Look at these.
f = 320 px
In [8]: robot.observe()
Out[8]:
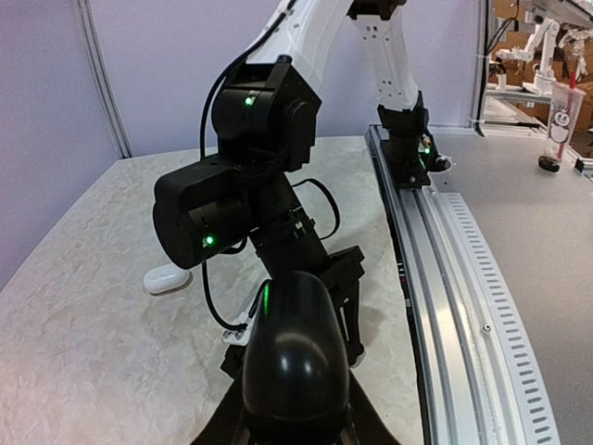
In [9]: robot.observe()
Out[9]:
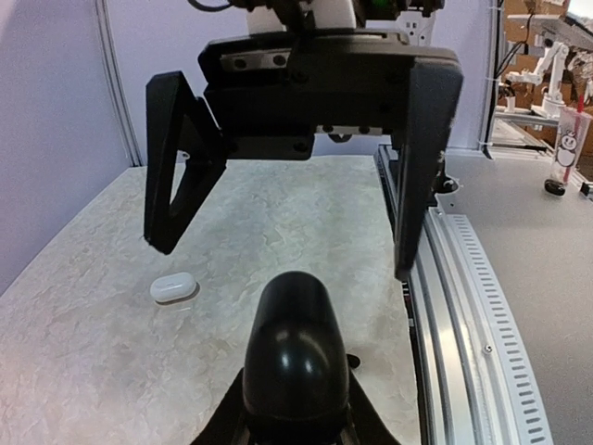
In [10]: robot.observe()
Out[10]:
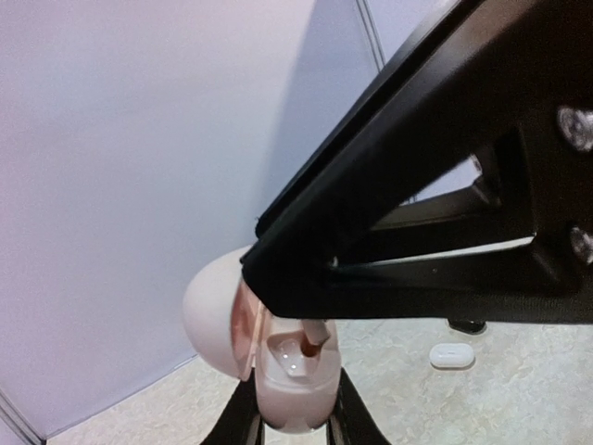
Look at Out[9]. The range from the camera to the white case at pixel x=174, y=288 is 40 cm.
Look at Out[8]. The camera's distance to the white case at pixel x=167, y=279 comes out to 39 cm.
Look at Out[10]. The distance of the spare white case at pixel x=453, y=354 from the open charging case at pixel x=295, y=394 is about 42 cm.
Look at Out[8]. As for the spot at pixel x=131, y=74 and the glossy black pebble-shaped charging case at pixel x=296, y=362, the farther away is the spot at pixel x=131, y=74.
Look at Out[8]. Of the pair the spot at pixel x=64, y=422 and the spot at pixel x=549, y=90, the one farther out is the spot at pixel x=549, y=90.
